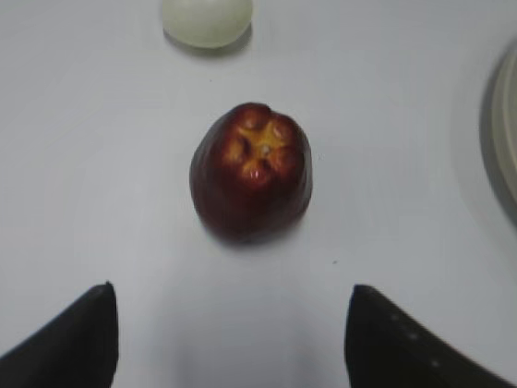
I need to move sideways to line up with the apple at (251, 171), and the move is 1.0 centimetres right.
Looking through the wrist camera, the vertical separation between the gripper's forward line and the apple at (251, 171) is 0.9 centimetres up.
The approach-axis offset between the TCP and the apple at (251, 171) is 10.7 centimetres.
